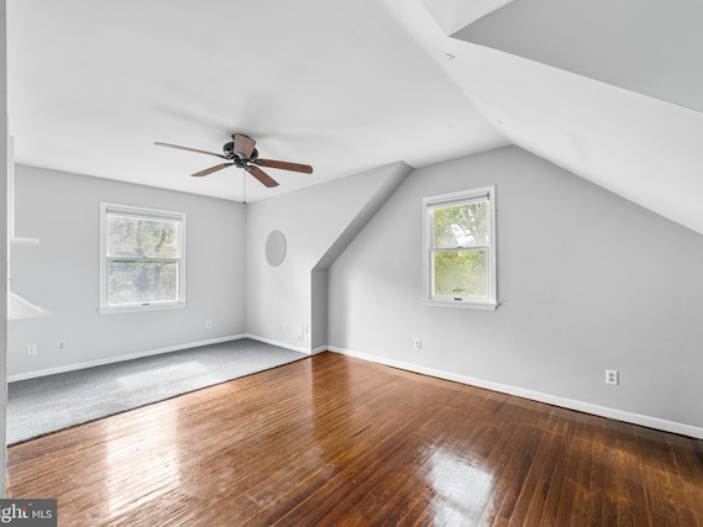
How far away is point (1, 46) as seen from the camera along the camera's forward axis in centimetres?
87

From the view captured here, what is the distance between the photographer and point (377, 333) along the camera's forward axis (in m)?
4.14

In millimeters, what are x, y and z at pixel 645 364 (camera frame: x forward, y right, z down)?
(2374, 2427, 834)

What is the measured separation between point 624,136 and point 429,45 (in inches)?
42.2

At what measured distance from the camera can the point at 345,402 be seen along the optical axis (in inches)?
116

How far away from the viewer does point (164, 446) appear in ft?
7.62

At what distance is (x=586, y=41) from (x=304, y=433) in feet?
9.24

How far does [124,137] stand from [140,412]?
8.32ft

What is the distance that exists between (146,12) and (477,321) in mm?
3498

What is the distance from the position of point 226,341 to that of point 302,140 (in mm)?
3852

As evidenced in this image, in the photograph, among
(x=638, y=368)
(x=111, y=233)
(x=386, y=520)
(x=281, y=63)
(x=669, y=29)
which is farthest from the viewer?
(x=111, y=233)

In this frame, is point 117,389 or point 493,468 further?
point 117,389

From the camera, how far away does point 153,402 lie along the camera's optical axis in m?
3.04

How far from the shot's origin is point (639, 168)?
64.8 inches

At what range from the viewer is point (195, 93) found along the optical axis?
221 centimetres

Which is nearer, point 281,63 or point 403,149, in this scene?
point 281,63

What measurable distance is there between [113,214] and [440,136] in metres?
4.39

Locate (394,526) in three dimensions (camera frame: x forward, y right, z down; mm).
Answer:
(1549, 227, 1350)

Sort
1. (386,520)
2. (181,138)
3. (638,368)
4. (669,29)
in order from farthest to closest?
(181,138) > (638,368) > (386,520) > (669,29)

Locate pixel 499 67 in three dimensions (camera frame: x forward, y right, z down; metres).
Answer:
(1.41, 0.71, -0.94)

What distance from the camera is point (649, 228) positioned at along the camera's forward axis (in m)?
2.37

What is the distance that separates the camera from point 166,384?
3.49 meters
